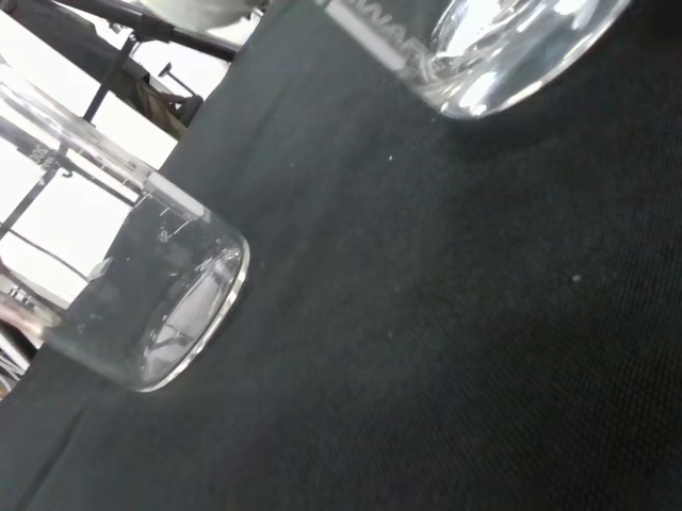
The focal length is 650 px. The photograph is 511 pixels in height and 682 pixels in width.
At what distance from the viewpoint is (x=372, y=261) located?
0.149 m

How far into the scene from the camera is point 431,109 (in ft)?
0.581

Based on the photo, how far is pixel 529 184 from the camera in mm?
119

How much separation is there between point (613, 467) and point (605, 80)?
0.248 ft

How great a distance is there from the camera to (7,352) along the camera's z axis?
63.6 centimetres

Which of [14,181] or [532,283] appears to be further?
[14,181]

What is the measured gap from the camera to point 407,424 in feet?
0.343

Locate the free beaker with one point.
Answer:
(150, 308)

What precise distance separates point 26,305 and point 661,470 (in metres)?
0.173

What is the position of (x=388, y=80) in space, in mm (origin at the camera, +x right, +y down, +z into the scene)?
(15, -60, 221)

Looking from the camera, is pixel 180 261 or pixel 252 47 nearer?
pixel 180 261

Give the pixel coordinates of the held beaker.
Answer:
(501, 48)

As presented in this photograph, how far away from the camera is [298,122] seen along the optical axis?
0.932ft

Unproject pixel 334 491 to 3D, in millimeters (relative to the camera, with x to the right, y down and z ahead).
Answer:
(-2, 39, 109)

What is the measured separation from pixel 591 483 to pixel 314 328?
85mm

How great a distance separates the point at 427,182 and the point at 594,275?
0.208 feet

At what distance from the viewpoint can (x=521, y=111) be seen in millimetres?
138

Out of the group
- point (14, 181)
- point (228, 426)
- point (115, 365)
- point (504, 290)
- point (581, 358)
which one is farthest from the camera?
point (115, 365)

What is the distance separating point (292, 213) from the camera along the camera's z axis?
0.215 meters
